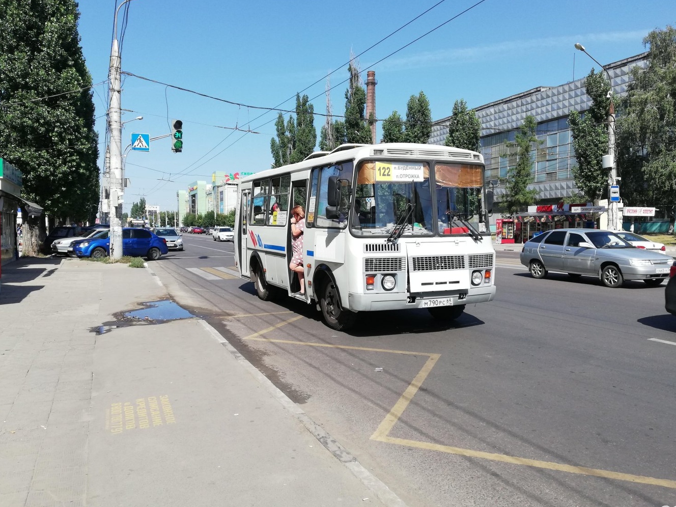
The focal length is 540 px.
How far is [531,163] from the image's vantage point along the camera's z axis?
161 feet

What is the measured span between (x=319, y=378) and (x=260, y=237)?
6.20 m

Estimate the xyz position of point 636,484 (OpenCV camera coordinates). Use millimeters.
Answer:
(2052, 1589, 3641)

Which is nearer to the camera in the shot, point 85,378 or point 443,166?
point 85,378

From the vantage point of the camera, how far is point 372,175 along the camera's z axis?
25.9 feet

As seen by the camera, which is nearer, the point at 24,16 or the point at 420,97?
the point at 24,16

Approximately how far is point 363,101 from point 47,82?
2755cm

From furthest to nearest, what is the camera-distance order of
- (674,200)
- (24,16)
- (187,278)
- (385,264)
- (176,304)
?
(674,200)
(24,16)
(187,278)
(176,304)
(385,264)

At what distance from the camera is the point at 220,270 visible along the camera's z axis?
69.7ft

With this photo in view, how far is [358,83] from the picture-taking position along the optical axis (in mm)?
47718

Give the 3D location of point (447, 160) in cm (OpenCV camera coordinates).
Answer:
(172, -146, 836)

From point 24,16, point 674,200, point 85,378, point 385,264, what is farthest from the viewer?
point 674,200

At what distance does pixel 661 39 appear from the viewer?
43.0 meters

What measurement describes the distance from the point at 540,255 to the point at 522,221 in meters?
31.7

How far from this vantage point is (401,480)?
377 cm

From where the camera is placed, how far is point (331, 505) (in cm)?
334

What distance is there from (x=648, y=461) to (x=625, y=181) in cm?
4842

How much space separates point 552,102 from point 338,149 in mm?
48037

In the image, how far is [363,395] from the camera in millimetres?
5638

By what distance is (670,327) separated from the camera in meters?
8.71

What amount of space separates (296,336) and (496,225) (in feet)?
154

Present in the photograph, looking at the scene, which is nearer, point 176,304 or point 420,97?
point 176,304

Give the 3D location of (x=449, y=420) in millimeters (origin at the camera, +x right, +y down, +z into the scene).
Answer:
(1021, 1529, 4884)
